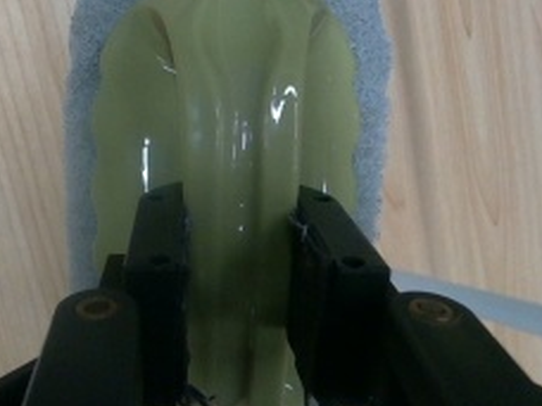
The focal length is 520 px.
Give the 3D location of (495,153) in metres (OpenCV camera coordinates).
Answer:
(0.114, -0.026, 0.292)

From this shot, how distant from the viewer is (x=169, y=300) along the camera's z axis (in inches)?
2.92

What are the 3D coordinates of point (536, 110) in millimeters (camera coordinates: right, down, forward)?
(139, -50, 304)

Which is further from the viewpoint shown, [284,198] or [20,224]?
[20,224]

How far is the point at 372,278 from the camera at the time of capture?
3.08 inches

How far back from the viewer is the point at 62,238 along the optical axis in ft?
0.592

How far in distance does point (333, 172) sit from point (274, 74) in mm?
30

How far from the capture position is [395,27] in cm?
25.1

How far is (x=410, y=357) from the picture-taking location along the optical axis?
0.222ft

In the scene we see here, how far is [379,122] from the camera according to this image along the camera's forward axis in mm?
140

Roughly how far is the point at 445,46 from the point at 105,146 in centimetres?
21.0

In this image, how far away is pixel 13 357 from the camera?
174 millimetres

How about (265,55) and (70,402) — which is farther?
(265,55)

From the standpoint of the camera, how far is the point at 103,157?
10.7 centimetres

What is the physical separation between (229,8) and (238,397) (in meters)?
0.072

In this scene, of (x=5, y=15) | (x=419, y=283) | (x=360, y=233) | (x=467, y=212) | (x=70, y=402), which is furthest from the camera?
(x=467, y=212)

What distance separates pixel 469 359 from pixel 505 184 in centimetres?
25.3

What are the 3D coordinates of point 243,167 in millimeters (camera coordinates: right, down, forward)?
(-5, -6, 93)

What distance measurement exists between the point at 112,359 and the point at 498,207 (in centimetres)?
27.4

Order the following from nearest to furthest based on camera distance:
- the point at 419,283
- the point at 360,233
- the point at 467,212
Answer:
1. the point at 360,233
2. the point at 419,283
3. the point at 467,212

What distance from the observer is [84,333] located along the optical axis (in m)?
0.063

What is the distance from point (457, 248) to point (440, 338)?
0.227 metres

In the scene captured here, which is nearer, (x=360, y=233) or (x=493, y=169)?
(x=360, y=233)
